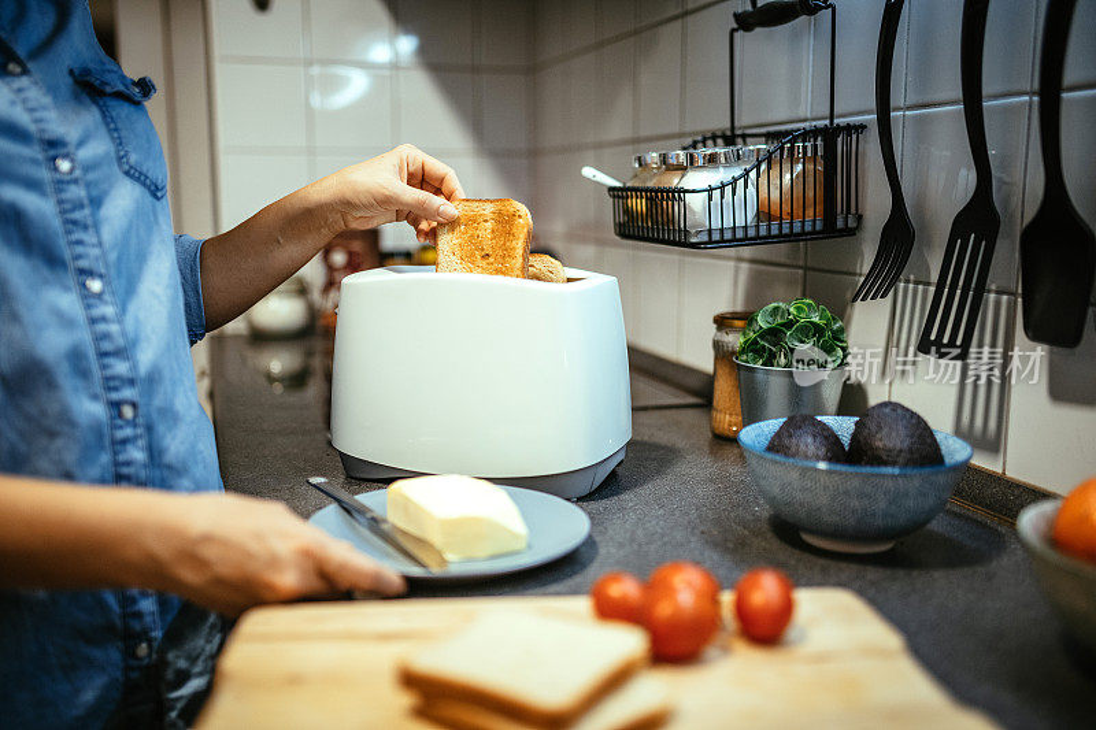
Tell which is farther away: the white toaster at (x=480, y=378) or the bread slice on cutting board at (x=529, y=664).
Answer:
the white toaster
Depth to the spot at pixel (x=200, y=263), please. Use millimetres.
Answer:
1347 millimetres
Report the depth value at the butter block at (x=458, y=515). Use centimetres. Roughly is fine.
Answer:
101 centimetres
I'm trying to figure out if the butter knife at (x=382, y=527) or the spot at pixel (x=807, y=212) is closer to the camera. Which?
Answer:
the butter knife at (x=382, y=527)
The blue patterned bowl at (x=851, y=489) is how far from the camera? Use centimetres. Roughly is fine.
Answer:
103 centimetres
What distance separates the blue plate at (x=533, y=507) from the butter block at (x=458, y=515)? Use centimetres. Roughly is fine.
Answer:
11 centimetres
